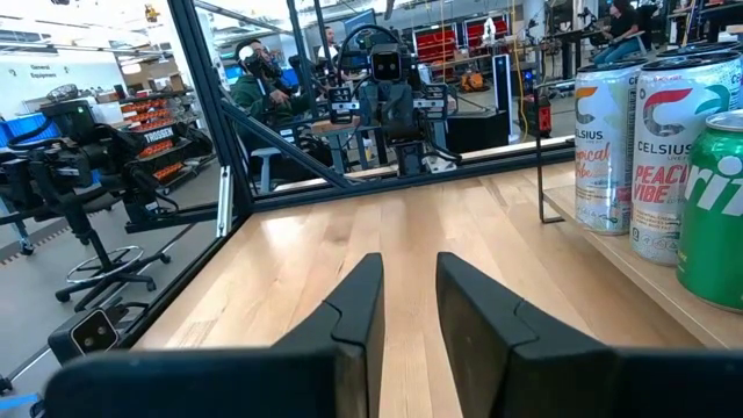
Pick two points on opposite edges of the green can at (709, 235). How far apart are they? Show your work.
Actual size ≈ 12.1 cm
Edges: (709, 116), (709, 302)
Apparent size = 302 − 116 = 186 px
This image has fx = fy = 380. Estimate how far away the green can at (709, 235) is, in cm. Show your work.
Depth = focal length × actual size / apparent size = 380 × 12.1 / 186 = 24.7 cm
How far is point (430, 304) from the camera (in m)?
0.377
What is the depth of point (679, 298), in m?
0.260
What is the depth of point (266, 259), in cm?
54.8
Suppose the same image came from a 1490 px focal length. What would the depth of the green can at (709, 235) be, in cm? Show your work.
Depth = focal length × actual size / apparent size = 1490 × 12.1 / 186 = 96.9 cm
